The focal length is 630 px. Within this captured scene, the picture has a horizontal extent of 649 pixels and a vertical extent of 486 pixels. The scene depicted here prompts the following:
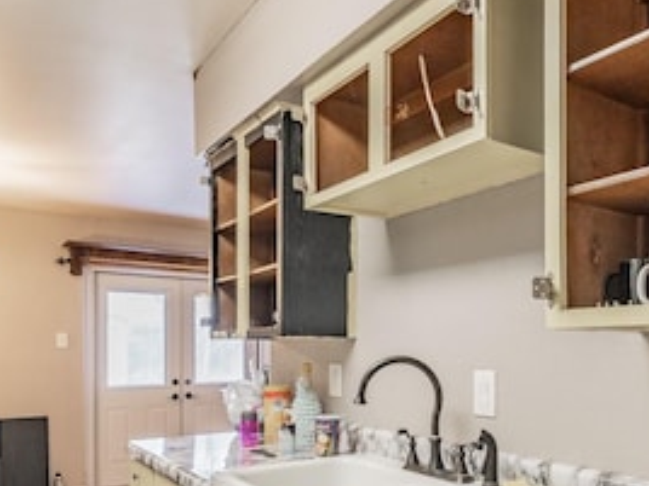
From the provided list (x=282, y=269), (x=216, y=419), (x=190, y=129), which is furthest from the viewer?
(x=216, y=419)

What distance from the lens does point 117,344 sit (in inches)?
216

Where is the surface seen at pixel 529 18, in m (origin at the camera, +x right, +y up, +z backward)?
(0.44, 0.46, -1.41)

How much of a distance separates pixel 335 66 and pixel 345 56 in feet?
0.12

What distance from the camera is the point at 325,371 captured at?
2271mm

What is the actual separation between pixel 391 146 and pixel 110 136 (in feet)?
7.86

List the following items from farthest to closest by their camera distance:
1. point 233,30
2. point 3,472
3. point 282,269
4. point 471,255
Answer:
point 3,472 > point 233,30 > point 282,269 > point 471,255

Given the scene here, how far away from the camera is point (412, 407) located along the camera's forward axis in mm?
1811

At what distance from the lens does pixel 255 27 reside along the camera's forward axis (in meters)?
2.29

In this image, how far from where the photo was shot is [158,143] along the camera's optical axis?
12.2 ft

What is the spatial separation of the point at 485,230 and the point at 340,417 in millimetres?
865

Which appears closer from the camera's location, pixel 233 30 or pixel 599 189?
pixel 599 189

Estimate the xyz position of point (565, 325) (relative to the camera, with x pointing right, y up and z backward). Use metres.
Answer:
(0.42, -0.15, -1.07)

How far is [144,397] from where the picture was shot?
5.48 m

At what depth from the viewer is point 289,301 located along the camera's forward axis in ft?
6.71

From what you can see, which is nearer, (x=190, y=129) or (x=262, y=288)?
(x=262, y=288)

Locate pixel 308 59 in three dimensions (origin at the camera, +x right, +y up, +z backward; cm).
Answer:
(-4, 51, -193)

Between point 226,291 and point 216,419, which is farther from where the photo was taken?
point 216,419

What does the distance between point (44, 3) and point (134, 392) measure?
3844mm

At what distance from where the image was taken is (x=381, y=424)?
6.32 ft

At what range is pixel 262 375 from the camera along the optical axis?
2681 millimetres

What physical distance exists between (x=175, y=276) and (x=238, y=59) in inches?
143

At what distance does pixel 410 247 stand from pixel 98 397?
13.8 feet
